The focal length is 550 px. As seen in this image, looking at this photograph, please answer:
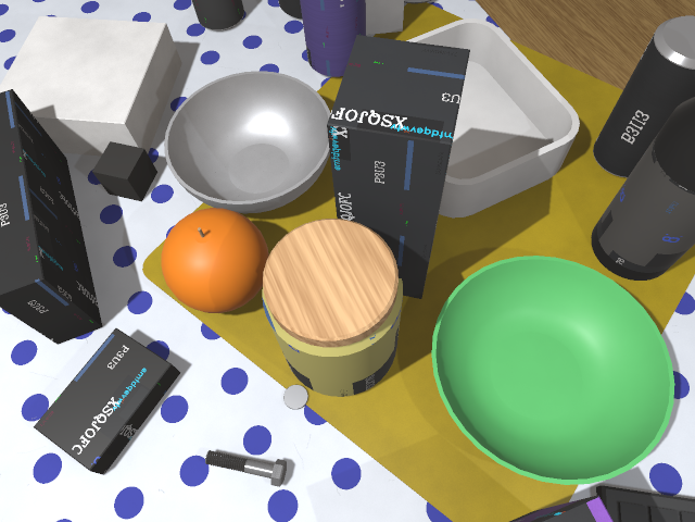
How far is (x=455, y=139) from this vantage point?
0.528 meters

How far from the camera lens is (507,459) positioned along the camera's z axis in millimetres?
366

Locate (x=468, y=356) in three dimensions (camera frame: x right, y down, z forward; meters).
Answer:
(0.092, 0.072, 0.423)

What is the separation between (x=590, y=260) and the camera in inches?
18.37

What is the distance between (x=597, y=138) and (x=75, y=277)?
466 millimetres

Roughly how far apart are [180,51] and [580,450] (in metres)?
0.546

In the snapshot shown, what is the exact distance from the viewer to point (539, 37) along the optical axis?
64.03 inches

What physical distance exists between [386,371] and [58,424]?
242 mm

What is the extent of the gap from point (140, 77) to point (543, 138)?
1.257ft

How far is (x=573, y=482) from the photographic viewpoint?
35.0 cm

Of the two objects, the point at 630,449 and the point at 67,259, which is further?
the point at 67,259

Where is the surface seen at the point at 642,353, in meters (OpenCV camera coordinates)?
(0.211, 0.067, 0.400)

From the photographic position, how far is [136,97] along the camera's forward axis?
50.7 centimetres

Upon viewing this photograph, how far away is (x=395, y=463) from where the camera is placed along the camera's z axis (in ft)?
1.307

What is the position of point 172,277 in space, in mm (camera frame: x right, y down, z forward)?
(-130, 12, 408)

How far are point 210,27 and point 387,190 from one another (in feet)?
1.298

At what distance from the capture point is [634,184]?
39.5 centimetres

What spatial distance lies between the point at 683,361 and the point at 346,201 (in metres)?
0.290

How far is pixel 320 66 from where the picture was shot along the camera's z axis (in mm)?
562
